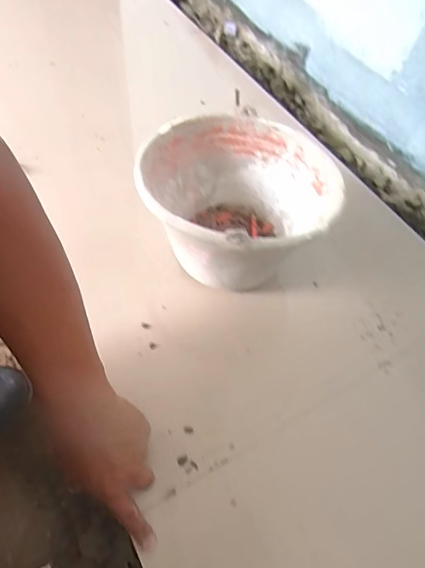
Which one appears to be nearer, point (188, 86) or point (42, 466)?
point (42, 466)

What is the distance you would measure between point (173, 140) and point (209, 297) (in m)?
0.222

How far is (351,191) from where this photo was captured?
699mm

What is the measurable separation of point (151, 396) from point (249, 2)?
40.06 inches

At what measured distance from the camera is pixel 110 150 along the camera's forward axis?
2.381 ft

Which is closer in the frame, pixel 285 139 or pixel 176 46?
pixel 285 139

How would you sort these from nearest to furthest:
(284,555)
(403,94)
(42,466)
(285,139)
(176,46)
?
(284,555) < (42,466) < (285,139) < (403,94) < (176,46)

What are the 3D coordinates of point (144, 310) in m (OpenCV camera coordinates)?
(-0.096, 0.038, 0.556)

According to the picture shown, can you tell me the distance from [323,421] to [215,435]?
0.136 m

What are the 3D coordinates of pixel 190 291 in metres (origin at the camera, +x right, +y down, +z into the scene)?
(-0.032, 0.011, 0.573)

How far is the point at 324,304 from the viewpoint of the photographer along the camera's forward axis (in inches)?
22.60

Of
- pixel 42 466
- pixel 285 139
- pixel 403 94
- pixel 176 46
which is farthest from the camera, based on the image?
pixel 176 46

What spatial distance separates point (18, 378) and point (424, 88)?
793 mm

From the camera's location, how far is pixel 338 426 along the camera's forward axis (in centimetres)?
49.4

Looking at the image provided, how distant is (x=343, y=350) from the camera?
540 millimetres

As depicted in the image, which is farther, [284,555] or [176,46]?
[176,46]

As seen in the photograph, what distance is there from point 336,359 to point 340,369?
13mm

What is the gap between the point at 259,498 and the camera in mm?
439

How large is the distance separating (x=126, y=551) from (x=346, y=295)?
0.426m

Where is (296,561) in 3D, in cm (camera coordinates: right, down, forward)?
(8.8, 29.1, 41.6)

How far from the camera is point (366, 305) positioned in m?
0.582

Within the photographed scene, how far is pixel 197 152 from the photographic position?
599 mm

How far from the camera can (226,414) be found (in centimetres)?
48.7
